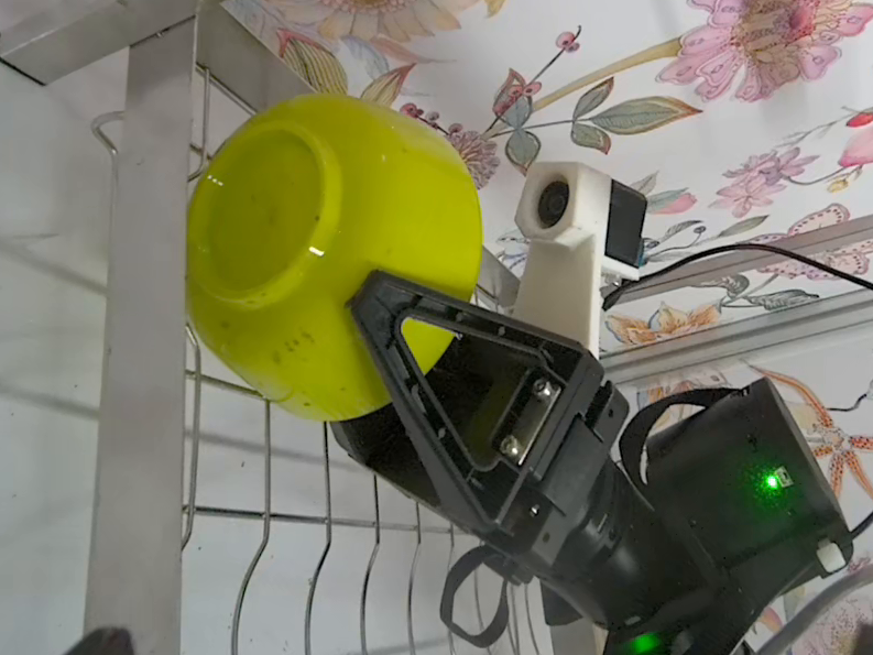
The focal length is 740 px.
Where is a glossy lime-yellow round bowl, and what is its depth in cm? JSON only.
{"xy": [295, 228], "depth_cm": 22.6}
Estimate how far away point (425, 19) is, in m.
0.45
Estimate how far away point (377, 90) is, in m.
0.49
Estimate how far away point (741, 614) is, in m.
0.30
